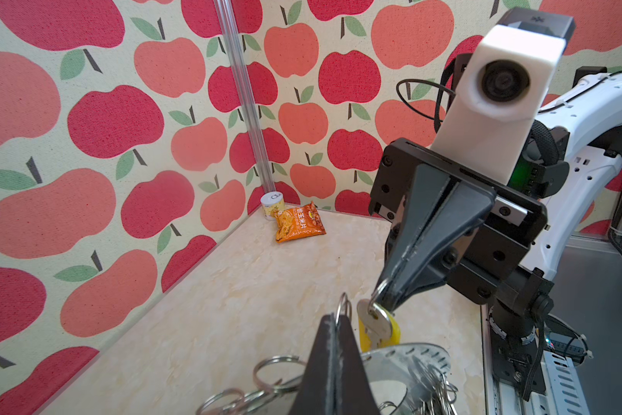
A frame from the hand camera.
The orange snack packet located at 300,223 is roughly thirteen centimetres across.
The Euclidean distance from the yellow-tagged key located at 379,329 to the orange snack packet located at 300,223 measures sixty-seven centimetres.
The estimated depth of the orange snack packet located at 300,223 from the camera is seventy-eight centimetres.
